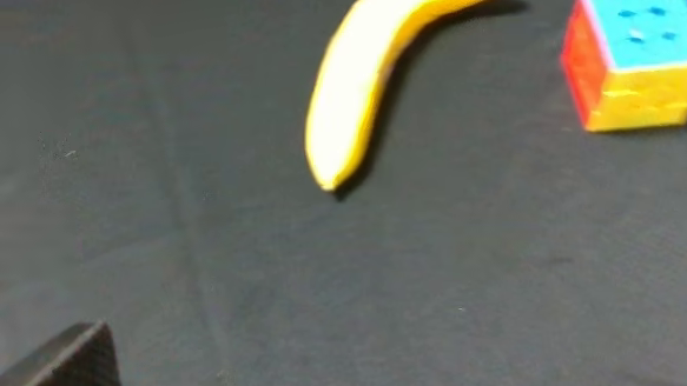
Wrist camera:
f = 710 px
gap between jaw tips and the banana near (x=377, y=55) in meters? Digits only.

0.30

